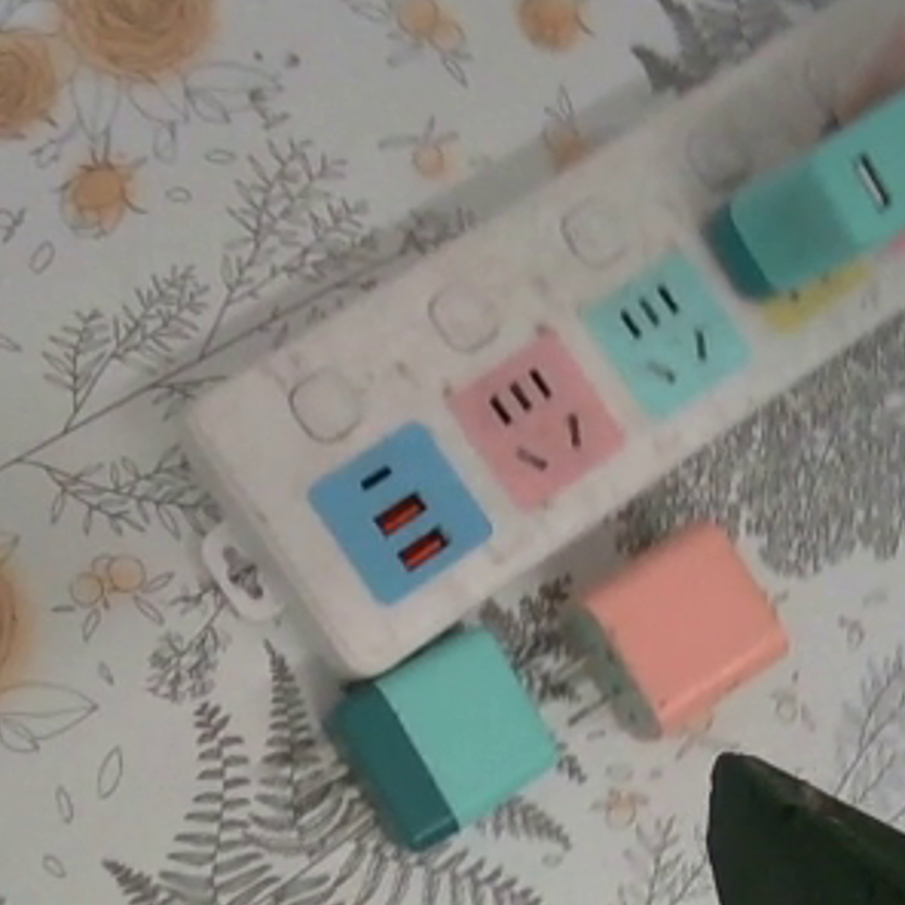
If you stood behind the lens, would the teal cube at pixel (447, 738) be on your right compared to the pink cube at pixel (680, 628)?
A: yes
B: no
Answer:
B
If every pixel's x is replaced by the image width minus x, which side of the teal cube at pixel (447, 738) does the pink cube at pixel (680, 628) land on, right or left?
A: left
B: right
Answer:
A
